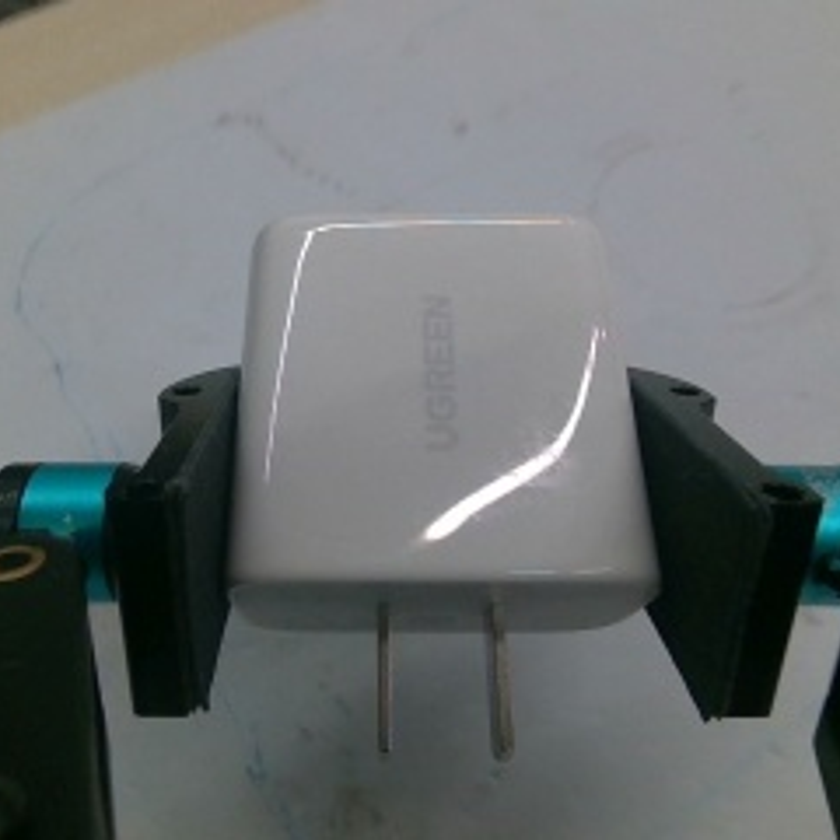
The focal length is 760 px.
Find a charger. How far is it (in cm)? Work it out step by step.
Pixel: (439, 509)
Edge pixels: (236, 486), (642, 486)
Size in pixels = 642 − 236 = 406 px
True size ≈ 4.8 cm
Depth = focal length × true size ÷ size in pixels = 760 × 4.8 ÷ 406 = 9.0 cm
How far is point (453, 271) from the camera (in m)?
0.10
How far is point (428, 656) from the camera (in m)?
0.13
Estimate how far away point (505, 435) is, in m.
0.09
